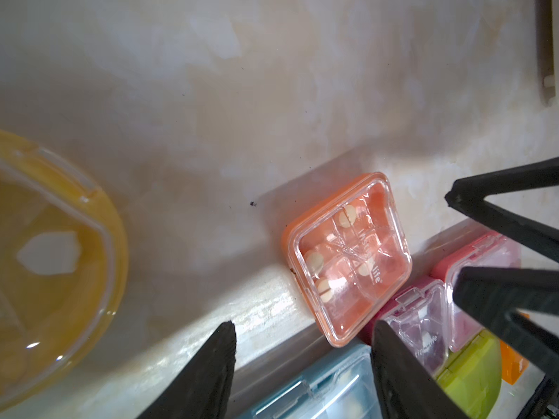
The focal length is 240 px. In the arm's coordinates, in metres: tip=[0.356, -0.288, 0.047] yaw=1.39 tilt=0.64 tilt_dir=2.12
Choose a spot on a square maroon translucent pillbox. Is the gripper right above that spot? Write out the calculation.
Square maroon translucent pillbox: at (421, 322)
Spot straight below the gripper: (269, 306)
Gap right in the image ≈ 0.102 m
Gap up in the image ≈ -0.027 m
Image right, in the arm's axes = (cos(yaw), sin(yaw)) = (cos(1.39), sin(1.39)) = (0.180, 0.984)
Image up, in the arm's axes = (-sin(yaw), cos(yaw)) = (-0.984, 0.180)
Move = gap right × image right + gap up × image up = 0.102 × (0.180, 0.984) + (-0.027) × (-0.984, 0.180) = (0.045, 0.096) m
Target = tip + move = (0.356, -0.288) + (0.045, 0.096) = (0.401, -0.192) m
Distance to move = √(0.045² + 0.096²) = 0.106 m
Lined up (within 0.02 m)? 0.106 ≥ 0.02, so no
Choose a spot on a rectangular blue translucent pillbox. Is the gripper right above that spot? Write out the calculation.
Rectangular blue translucent pillbox: at (326, 387)
Spot straight below the gripper: (269, 306)
Gap right in the image ≈ 0.023 m
Gap up in the image ≈ -0.036 m
Image right, in the arm's axes = (cos(yaw), sin(yaw)) = (cos(1.39), sin(1.39)) = (0.180, 0.984)
Image up, in the arm's axes = (-sin(yaw), cos(yaw)) = (-0.984, 0.180)
Move = gap right × image right + gap up × image up = 0.023 × (0.180, 0.984) + (-0.036) × (-0.984, 0.180) = (0.040, 0.016) m
Target = tip + move = (0.356, -0.288) + (0.040, 0.016) = (0.396, -0.272) m
Distance to move = √(0.040² + 0.016²) = 0.043 m
Lined up (within 0.02 m)? 0.043 ≥ 0.02, so no
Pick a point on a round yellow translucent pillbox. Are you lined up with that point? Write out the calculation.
Round yellow translucent pillbox: at (32, 256)
Spot straight below the gripper: (269, 306)
Gap right in the image ≈ -0.081 m
Gap up in the image ≈ 0.038 m
Image right, in the arm's axes = (cos(yaw), sin(yaw)) = (cos(1.39), sin(1.39)) = (0.180, 0.984)
Image up, in the arm's axes = (-sin(yaw), cos(yaw)) = (-0.984, 0.180)
Move = gap right × image right + gap up × image up = -0.081 × (0.180, 0.984) + 0.038 × (-0.984, 0.180) = (-0.052, -0.073) m
Target = tip + move = (0.356, -0.288) + (-0.052, -0.073) = (0.304, -0.361) m
Distance to move = √((-0.052)² + (-0.073)²) = 0.090 m
Lined up (within 0.02 m)? 0.090 ≥ 0.02, so no
